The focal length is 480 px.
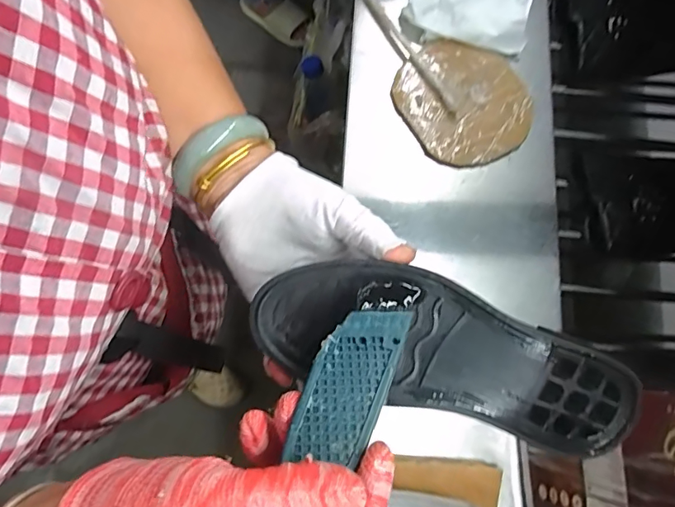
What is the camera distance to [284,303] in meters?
0.260

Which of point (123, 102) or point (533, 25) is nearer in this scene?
point (123, 102)

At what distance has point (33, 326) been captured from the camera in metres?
0.206

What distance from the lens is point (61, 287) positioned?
0.714ft

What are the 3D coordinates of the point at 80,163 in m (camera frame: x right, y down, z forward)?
(-0.112, -0.039, 0.210)

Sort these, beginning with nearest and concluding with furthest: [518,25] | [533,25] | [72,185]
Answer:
[72,185] < [518,25] < [533,25]

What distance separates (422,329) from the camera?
25.9 cm

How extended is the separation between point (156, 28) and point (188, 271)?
19.4cm

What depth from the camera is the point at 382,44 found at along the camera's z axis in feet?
1.881

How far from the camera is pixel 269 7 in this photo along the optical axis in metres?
1.390

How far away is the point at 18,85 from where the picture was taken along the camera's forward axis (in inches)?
7.35

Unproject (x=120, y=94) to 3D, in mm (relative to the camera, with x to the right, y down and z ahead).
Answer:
(-102, -75, 225)

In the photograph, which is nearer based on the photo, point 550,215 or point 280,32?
point 550,215

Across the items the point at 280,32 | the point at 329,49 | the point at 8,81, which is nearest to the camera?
the point at 8,81

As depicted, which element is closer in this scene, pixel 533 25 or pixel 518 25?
pixel 518 25

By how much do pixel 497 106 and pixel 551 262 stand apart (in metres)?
0.191

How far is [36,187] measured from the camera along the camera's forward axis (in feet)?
0.650

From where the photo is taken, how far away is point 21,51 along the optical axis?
0.182 m

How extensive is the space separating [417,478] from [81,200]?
0.378 metres

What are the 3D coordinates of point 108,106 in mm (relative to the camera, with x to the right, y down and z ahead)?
(-105, -68, 221)

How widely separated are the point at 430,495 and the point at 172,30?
16.94 inches

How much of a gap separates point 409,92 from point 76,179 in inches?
16.68

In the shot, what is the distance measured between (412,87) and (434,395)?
0.398 meters
